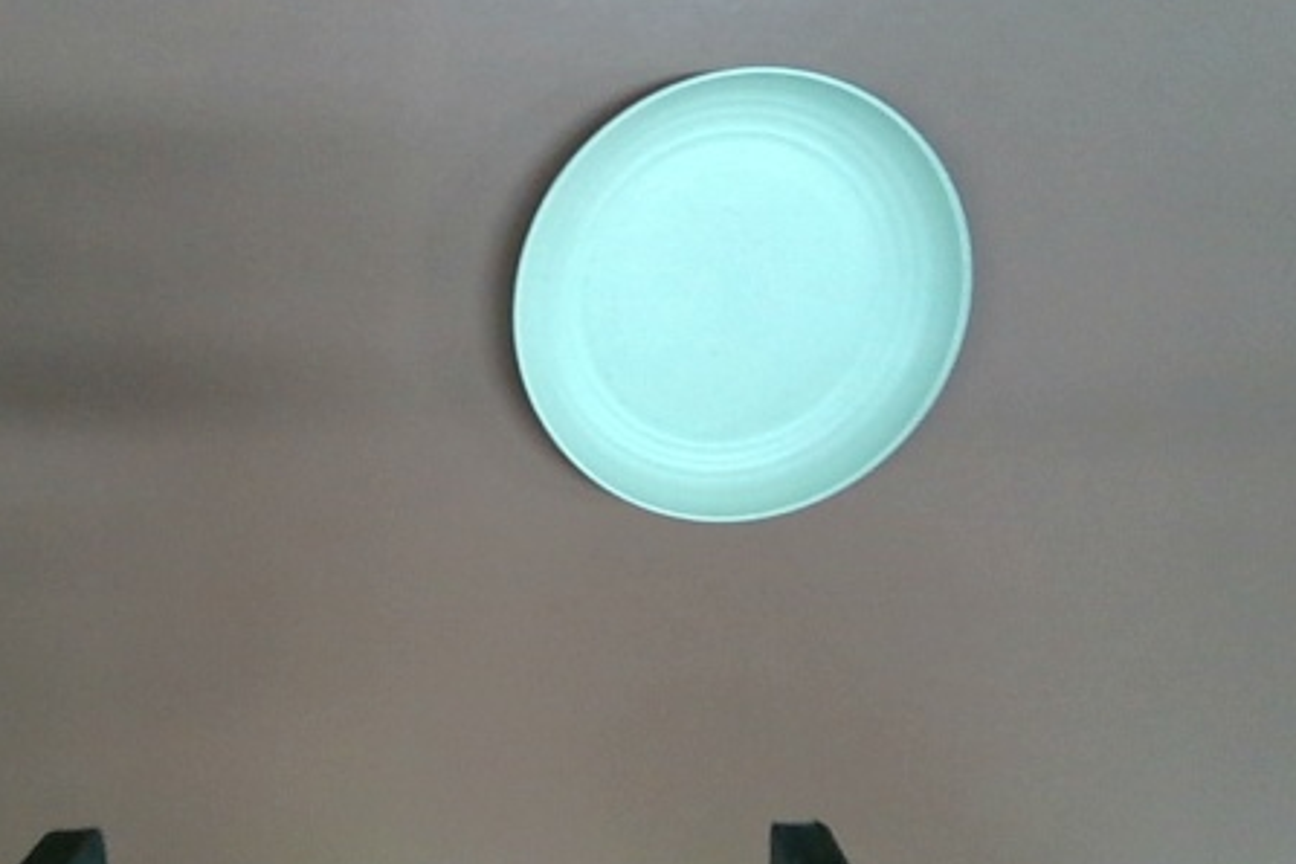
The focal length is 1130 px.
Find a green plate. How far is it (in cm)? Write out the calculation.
Location: (743, 285)
Edges: (574, 461), (908, 127)
Size in pixels = sqrt((908 - 574)^2 + (461 - 127)^2) = 472 px
Physical size: about 22.8 cm
Distance from the camera = focal length * physical size / size in pixels = 1130 * 22.8 / 472 = 54.6 cm
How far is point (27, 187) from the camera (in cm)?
52.2
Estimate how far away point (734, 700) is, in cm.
65.5
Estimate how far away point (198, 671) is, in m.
0.62
